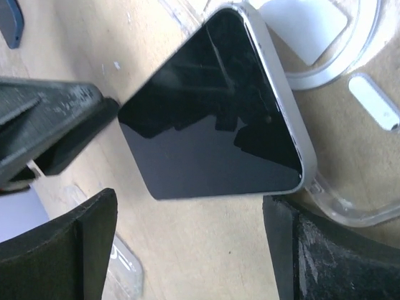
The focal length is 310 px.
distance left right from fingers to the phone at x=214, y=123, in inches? 0.4 in right
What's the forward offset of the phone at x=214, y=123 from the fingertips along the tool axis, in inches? Around 0.7 in
